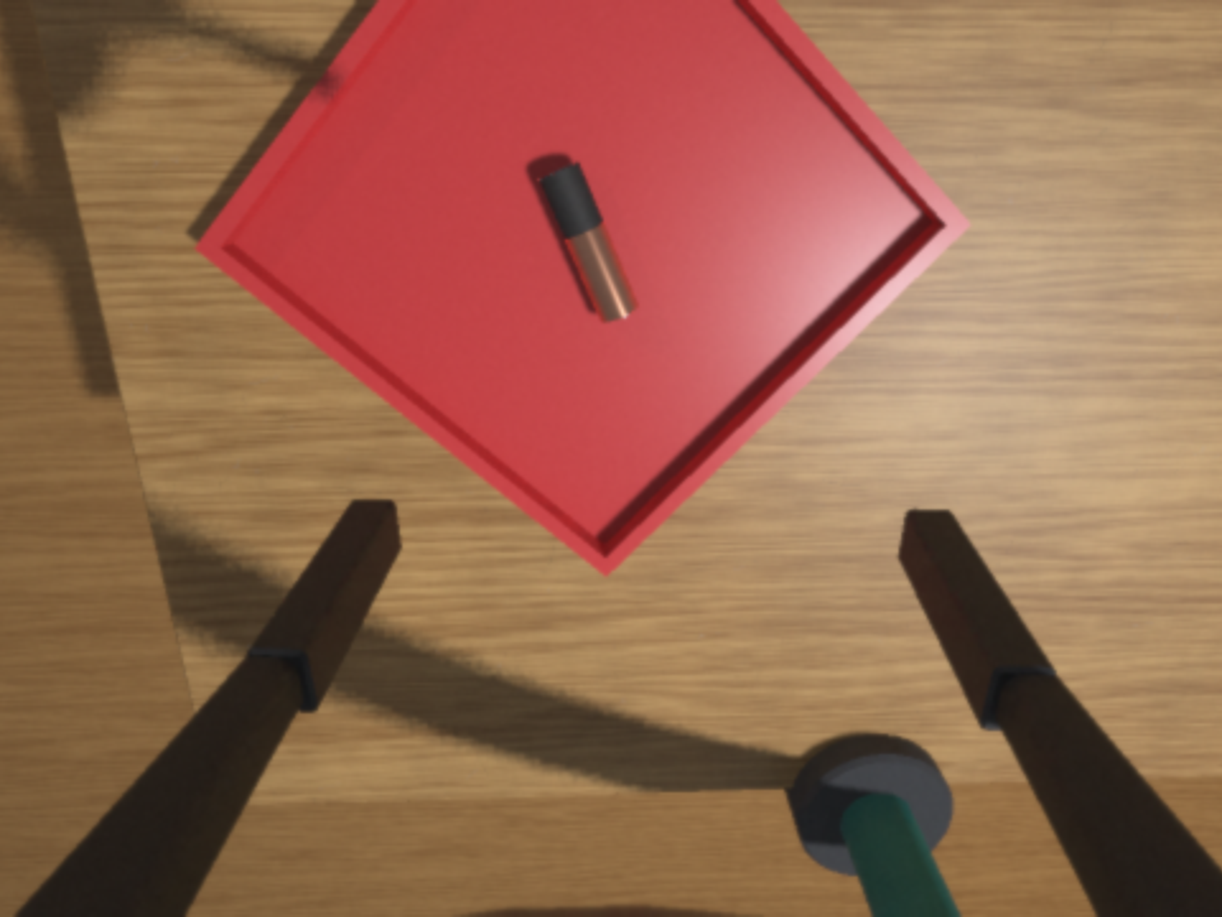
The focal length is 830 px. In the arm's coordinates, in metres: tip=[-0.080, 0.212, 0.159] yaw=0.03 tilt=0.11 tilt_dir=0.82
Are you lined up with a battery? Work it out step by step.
Battery: pixel (589, 243)
Spot straight below the gripper: (607, 270)
Error right in the picture ~ -0.008 m
Error up in the picture ~ 0.011 m
Picture right, in the arm's axes = (cos(yaw), sin(yaw)) = (cos(0.03), sin(0.03)) = (1.000, 0.030)
Picture up, in the arm's axes = (-sin(yaw), cos(yaw)) = (-0.030, 1.000)
Move = error right * picture right + error up * picture up = -0.008 * (1.000, 0.030) + 0.011 * (-0.030, 1.000) = (-0.008, 0.011) m
Goal = tip + move = (-0.080, 0.212) + (-0.008, 0.011) = (-0.088, 0.223) m
Distance to move = sqrt((-0.008)**2 + 0.011**2) = 0.014 m
Lined up (within 0.02 m)? 0.014 < 0.02, so yes
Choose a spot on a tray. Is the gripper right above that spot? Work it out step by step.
Tray: pixel (484, 271)
Spot straight below the gripper: (607, 270)
Error right in the picture ~ -0.053 m
Error up in the picture ~ -0.002 m
Picture right, in the arm's axes = (cos(yaw), sin(yaw)) = (cos(0.03), sin(0.03)) = (1.000, 0.030)
Picture up, in the arm's axes = (-sin(yaw), cos(yaw)) = (-0.030, 1.000)
Move = error right * picture right + error up * picture up = -0.053 * (1.000, 0.030) + (-0.002) * (-0.030, 1.000) = (-0.053, -0.004) m
Goal = tip + move = (-0.080, 0.212) + (-0.053, -0.004) = (-0.133, 0.208) m
Distance to move = sqrt((-0.053)**2 + (-0.004)**2) = 0.053 m
Lined up (within 0.02 m)? 0.053 >= 0.02, so no
